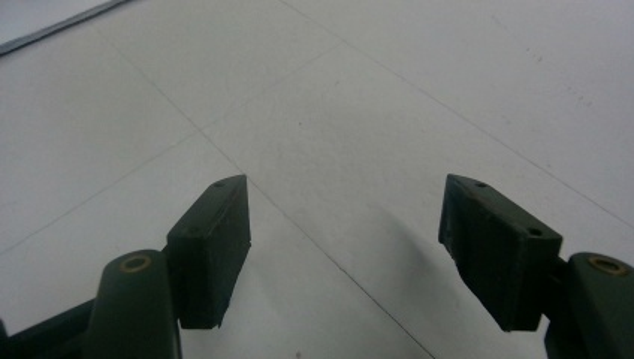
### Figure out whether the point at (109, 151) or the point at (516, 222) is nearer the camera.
point at (516, 222)

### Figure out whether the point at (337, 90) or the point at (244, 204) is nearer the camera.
point at (244, 204)

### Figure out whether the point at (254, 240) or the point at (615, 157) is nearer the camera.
point at (254, 240)

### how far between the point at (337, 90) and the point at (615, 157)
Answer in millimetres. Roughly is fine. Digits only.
131

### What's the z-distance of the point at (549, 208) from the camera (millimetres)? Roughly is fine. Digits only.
132

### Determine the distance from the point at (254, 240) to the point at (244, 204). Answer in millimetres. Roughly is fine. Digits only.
30

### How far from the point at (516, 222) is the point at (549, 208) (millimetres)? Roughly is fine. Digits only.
82

